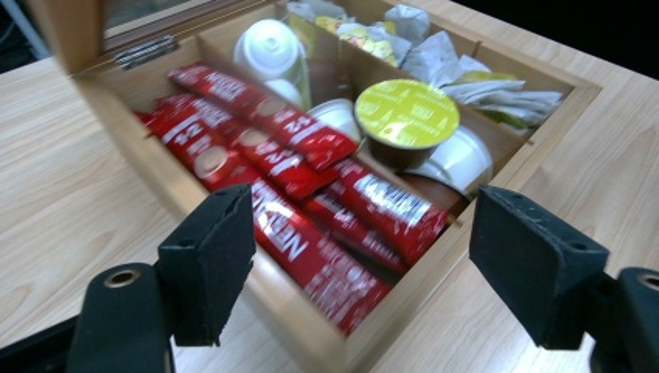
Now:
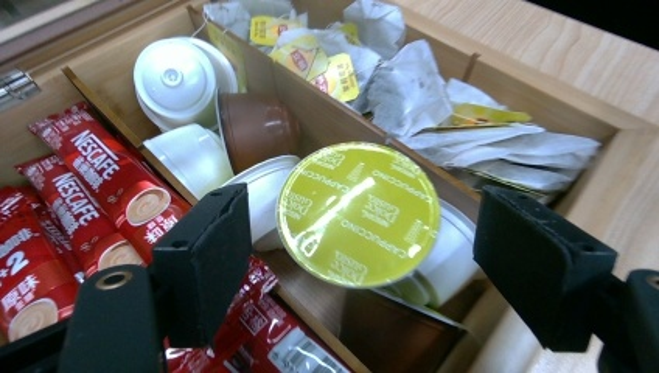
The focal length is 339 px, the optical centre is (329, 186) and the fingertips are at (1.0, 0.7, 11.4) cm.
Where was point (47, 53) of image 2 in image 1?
[187, 25]
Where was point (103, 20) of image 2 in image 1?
[221, 9]
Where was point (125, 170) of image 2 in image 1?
[251, 89]
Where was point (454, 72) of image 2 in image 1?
[465, 51]
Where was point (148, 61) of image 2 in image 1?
[255, 32]
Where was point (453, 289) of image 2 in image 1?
[463, 185]
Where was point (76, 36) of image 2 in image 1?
[205, 17]
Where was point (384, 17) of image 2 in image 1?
[415, 17]
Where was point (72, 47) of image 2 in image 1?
[202, 22]
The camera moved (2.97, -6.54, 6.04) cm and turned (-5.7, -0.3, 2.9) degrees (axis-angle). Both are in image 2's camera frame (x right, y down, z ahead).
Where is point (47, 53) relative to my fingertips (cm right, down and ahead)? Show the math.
In image 1: (187, 25)
Lens distortion: small
Corrected for the turn = (187, 25) rotated by (5.7, 0.3, -2.9) degrees = (172, -10)
Parallax in x = 172 − 47 = 125 px
Pixels from centre = 172 − 329 = -157 px
Depth = (focal length × move right − pixels from centre × move ahead) ÷ parallax = (339 × 2.97 − (-157) × 6.04) ÷ 125 = (1006.83 − (-948.28)) ÷ 125 = 1955.11 ÷ 125 = 15.6 cm
Right of the camera = (x − centre x) × depth ÷ focal length = (47 − 329) × 15.6 ÷ 339 = -13.0 cm
Down from the camera = (y − centre y) × depth ÷ focal length = (53 − 186) × 15.6 ÷ 339 = -6.1 cm
Offset = (right, down, depth) − fingertips = (-13.0, -6.1, 15.6) − (1.0, 0.7, 11.4) = (-14.0, -6.8, 4.2) cm
Between the fingers? no
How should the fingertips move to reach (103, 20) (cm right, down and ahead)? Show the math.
In image 1: (221, 9)
Lens distortion: small
Corrected for the turn = (221, 9) rotated by (5.7, 0.3, -2.9) degrees = (206, -30)
Parallax in x = 206 − 103 = 103 px
Pixels from centre = 206 − 329 = -123 px
Depth = (focal length × move right − pixels from centre × move ahead) ÷ parallax = (339 × 2.97 − (-123) × 6.04) ÷ 103 = (1006.83 − (-742.92)) ÷ 103 = 1749.75 ÷ 103 = 17.0 cm
Right of the camera ≈ -11.5 cm
Down from the camera ≈ -8.4 cm
Offset = (right, down, depth) − fingertips = (-11.5, -8.4, 17.0) − (1.0, 0.7, 11.4) = (-12.5, -9.1, 5.6) cm
Between the fingers? no
